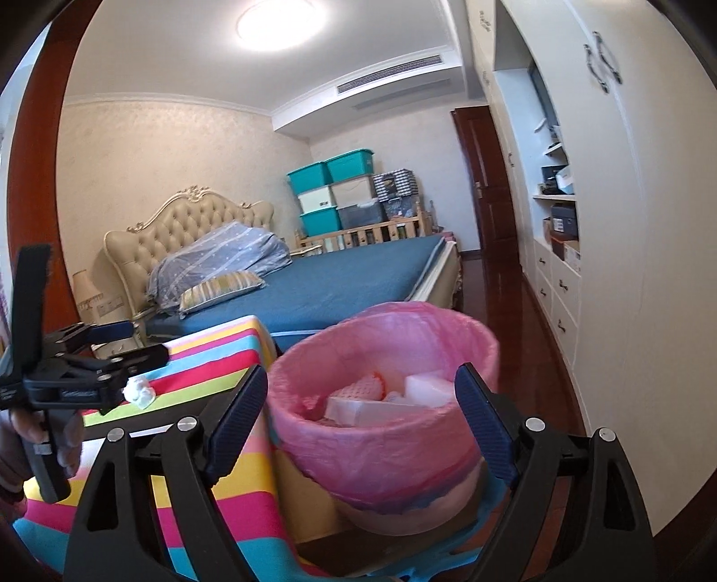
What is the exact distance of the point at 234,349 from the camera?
16.94 inches

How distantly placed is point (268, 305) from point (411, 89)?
3.467m

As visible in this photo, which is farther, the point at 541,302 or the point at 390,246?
the point at 390,246

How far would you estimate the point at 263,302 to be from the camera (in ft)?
4.141

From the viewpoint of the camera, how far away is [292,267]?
6.816 feet

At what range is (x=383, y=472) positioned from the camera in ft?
0.536

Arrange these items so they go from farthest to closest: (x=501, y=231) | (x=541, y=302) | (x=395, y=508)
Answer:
(x=501, y=231) → (x=541, y=302) → (x=395, y=508)

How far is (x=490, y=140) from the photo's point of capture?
9.659ft

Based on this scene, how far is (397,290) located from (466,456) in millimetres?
886

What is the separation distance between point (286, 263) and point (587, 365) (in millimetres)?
2361

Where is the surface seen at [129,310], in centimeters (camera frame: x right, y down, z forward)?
(-188.0, 12.0, 165.5)

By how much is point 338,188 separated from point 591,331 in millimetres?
3278

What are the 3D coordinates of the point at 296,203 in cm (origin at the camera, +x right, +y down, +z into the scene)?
(-93.3, -133.3, 377.2)

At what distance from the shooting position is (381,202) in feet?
10.672

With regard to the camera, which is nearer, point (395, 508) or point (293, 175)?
point (395, 508)

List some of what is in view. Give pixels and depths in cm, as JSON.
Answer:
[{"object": "pink-lined bin", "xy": [385, 430], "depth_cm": 16.4}, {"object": "crumpled tissue", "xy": [140, 392], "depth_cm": 28.4}]

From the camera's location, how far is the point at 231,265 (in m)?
1.992

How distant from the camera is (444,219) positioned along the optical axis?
379.3 centimetres
